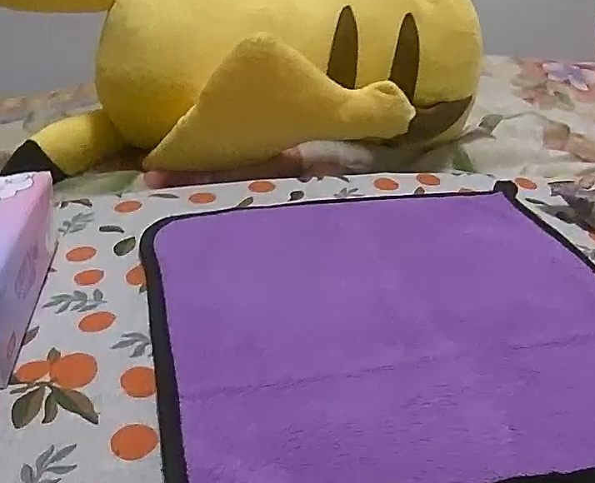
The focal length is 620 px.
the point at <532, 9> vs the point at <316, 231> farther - the point at <532, 9>
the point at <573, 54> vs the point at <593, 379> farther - the point at <573, 54>
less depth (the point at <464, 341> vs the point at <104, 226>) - the point at <464, 341>
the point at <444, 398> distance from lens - 11 inches
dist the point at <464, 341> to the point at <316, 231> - 6 inches
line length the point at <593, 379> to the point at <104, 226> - 13 inches
